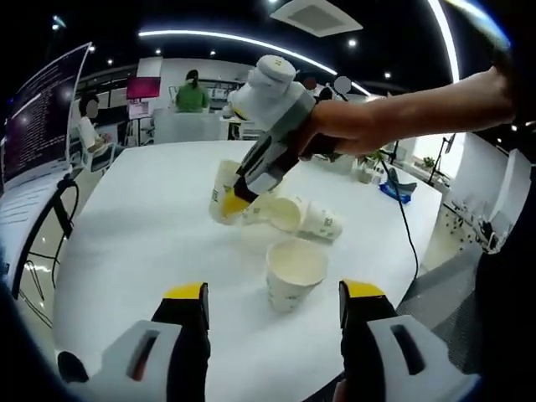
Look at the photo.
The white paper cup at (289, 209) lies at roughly 14.5 in from the camera.
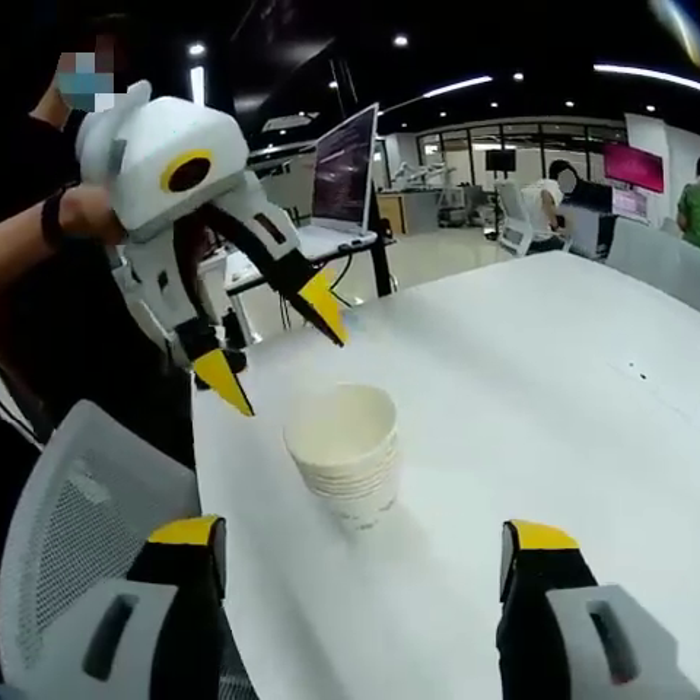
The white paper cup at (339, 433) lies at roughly 7.6 in from the camera.
